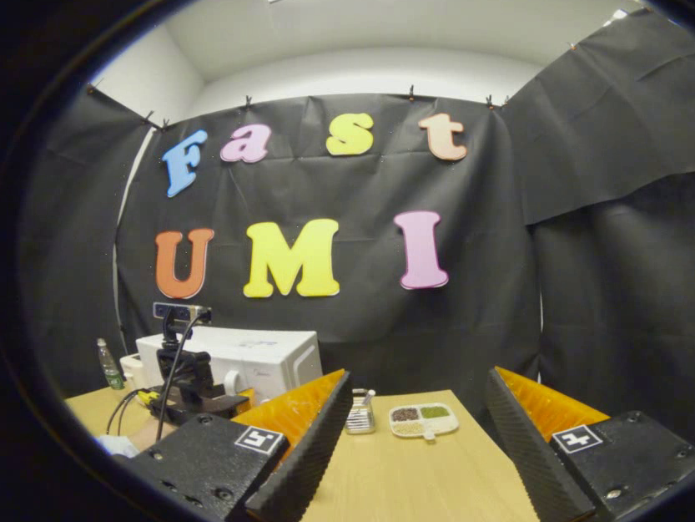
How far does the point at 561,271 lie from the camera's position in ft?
2.162

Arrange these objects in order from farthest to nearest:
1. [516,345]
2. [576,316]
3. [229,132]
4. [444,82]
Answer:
[444,82] > [229,132] > [516,345] > [576,316]

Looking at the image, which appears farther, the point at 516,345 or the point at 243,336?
the point at 516,345

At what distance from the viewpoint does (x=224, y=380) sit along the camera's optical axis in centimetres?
42.0

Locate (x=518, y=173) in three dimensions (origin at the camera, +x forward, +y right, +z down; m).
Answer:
(0.850, 0.666, -0.419)

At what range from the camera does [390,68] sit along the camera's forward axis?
59.03 inches

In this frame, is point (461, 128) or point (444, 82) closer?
point (461, 128)

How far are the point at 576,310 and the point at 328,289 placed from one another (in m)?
0.838

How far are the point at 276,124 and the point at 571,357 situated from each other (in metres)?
1.589

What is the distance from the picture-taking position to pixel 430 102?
1003 mm

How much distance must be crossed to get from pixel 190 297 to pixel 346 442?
817mm

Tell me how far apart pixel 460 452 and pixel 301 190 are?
1041mm

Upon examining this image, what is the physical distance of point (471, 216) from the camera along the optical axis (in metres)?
0.881

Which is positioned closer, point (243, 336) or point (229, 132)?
point (243, 336)

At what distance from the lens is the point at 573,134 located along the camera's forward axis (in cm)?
53.9

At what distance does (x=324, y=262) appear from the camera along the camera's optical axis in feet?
3.034

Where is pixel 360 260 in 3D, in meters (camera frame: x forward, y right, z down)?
(0.910, 0.042, -0.003)

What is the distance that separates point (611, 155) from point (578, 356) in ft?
2.376

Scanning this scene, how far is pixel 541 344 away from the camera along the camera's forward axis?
2.434ft

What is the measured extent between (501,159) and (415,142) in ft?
1.207

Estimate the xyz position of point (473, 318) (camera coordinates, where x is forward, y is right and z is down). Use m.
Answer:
(0.825, 0.434, 0.232)

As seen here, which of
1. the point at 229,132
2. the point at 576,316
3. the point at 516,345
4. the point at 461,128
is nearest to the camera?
the point at 576,316

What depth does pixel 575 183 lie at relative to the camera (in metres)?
0.567
